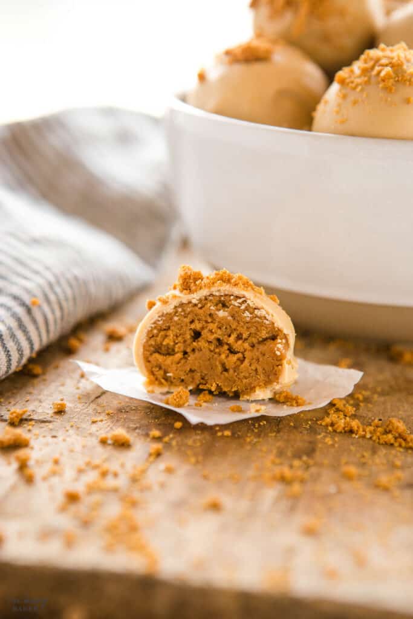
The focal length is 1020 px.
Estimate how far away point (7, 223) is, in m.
0.269
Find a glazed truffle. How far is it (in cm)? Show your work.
Location: (216, 338)
Edges: (138, 328), (292, 348)
Size in the image = sqrt((292 - 138)^2 + (348 - 328)^2) = 155 px
Real size: about 3.5 cm
Depth = focal length * real size / size in the image = 1020 * 3.5 / 155 = 23.0 cm
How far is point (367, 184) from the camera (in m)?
0.232
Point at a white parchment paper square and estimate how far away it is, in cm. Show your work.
Location: (219, 408)
Edges: (85, 374), (351, 391)
Size in the image = sqrt((351 - 85)^2 + (391 - 374)^2) = 267 px
Real size: about 6.1 cm
Depth = focal length * real size / size in the image = 1020 * 6.1 / 267 = 23.3 cm
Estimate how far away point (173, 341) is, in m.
0.228
